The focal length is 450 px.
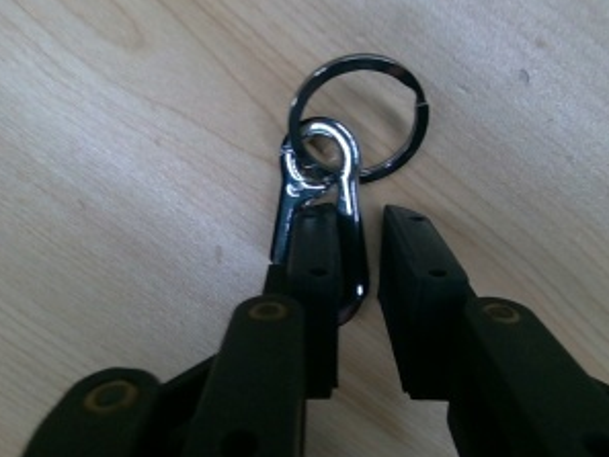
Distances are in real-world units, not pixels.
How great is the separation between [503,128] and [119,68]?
88 mm

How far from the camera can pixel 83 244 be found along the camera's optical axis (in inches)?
4.37

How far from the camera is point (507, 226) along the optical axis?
106 millimetres

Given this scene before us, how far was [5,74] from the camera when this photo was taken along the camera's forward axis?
103mm

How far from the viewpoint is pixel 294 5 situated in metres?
0.097

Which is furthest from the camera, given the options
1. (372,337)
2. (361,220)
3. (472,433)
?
(372,337)

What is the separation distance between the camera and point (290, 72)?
0.100 m

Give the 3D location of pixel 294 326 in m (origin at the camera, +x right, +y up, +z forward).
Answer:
(-0.001, -0.015, 0.067)

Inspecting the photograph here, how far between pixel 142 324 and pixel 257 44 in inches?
2.92

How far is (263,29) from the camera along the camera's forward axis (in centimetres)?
9.8

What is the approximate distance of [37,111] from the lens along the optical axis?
0.104m

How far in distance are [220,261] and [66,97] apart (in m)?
0.051

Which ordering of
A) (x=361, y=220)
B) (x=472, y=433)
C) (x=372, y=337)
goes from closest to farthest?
(x=472, y=433), (x=361, y=220), (x=372, y=337)

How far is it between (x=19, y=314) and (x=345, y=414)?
0.088m

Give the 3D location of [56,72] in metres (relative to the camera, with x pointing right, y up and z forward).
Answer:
(-0.056, 0.035, 0.102)

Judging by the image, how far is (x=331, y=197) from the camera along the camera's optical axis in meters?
0.091

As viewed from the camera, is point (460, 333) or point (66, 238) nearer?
point (460, 333)

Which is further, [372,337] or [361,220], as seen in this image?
[372,337]

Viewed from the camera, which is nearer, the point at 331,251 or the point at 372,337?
the point at 331,251

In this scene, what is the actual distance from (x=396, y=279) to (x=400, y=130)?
0.127 feet

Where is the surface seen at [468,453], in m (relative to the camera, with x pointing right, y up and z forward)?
(0.025, -0.034, 0.066)

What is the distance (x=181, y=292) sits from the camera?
113 millimetres

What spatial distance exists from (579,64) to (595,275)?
0.051m
